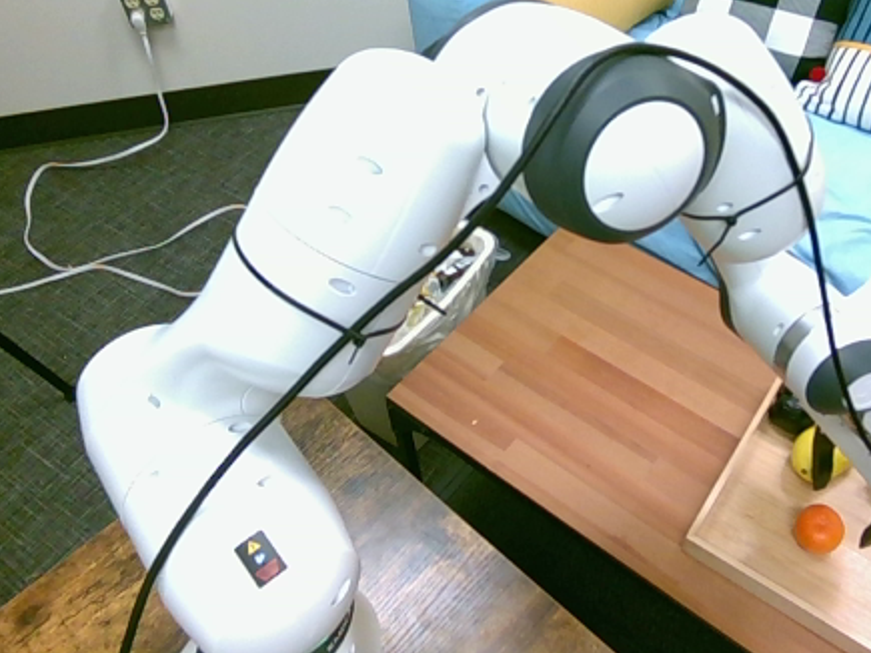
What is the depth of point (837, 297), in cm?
71.6
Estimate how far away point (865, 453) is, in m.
0.809
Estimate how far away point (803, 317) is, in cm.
70.2
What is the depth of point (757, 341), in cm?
73.7
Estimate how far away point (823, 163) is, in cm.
51.9
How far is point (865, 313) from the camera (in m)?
0.681
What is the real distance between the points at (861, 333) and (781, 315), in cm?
7.0
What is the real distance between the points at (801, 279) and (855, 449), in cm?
21.7
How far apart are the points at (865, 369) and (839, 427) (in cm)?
21.4
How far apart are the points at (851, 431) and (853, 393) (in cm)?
18.5
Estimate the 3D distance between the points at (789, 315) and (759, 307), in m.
0.032
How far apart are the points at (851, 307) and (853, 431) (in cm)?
20.0
